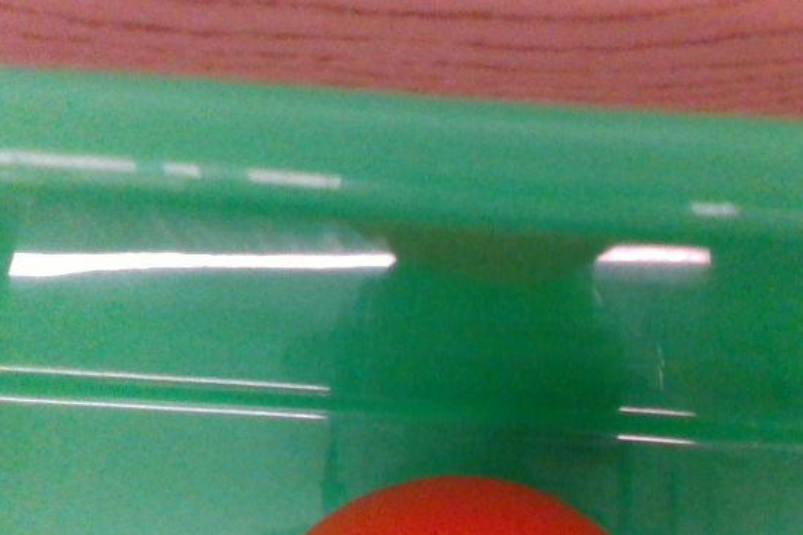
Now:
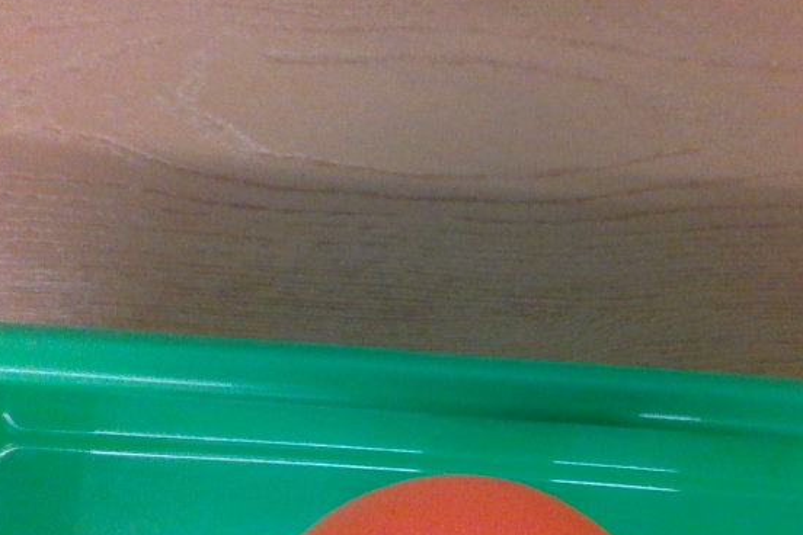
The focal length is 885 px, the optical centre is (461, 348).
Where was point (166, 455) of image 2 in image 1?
[18, 398]
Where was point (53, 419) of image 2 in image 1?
out of view
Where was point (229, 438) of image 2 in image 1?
[112, 371]
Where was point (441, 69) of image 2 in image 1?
out of view
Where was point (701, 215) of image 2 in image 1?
out of view
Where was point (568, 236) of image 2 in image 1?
[630, 70]
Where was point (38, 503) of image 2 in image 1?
out of view
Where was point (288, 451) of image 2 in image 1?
[205, 392]
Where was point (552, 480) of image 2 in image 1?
[606, 437]
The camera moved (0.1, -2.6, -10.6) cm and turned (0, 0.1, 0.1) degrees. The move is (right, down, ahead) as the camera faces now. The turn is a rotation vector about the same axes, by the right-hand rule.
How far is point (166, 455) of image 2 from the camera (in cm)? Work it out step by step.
Match in image 1: (18, 398)
Lens distortion: small
Without the rotation = (18, 398) rotated by (0, -0.1, -0.1) degrees = (16, 399)
Parallax in x = 16 - 166 = -150 px
Pixels from centre = 16 - 461 = -445 px
Depth = (focal length * move right - pixels from centre * move ahead) / parallax = (885 * 0.1 - (-445) * (-10.6)) / (-150) = (88.5 - 4717) / (-150) = -4628.5 / (-150) = 30.9 cm
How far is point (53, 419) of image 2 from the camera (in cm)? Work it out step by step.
Match in image 1: out of view, so can't triangulate
Depth ~ 30.4 cm
